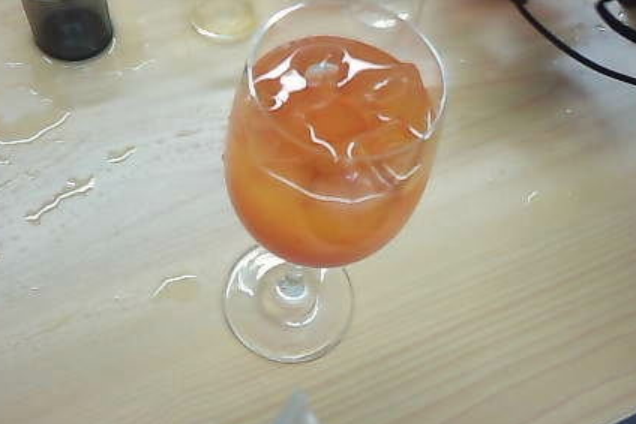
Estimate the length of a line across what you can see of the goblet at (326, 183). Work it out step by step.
Actual size ≈ 6.8 cm
Endpoints: (224, 161), (415, 202)
Apparent size = √((415 - 224)² + (202 - 161)²) = 195 px
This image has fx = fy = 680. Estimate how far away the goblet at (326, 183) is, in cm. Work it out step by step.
Depth = focal length · actual size / apparent size = 680 · 6.8 / 195 = 23.7 cm
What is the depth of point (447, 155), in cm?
44.6
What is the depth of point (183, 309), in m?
0.377
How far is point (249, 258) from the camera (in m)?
0.395
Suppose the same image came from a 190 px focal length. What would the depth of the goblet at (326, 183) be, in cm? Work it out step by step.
Depth = focal length · actual size / apparent size = 190 · 6.8 / 195 = 6.6 cm
